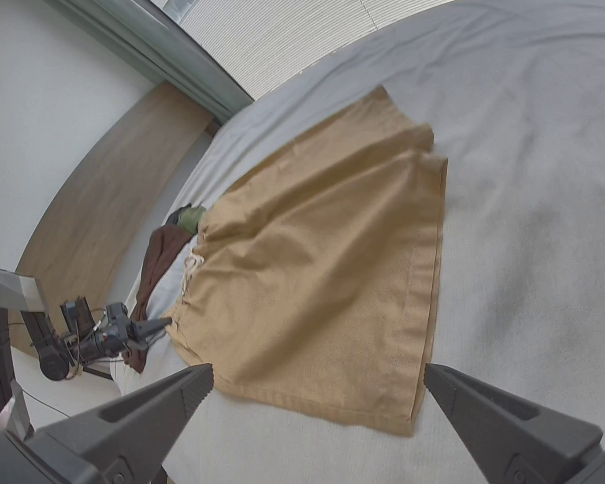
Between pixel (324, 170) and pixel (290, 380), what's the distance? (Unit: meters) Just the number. 0.239
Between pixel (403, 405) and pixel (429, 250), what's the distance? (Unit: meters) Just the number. 0.125
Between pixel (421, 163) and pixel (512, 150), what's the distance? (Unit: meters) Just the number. 0.100
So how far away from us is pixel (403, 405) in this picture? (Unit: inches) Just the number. 5.1
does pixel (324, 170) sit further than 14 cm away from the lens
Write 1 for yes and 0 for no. 1
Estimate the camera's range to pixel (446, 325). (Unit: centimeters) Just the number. 14.2
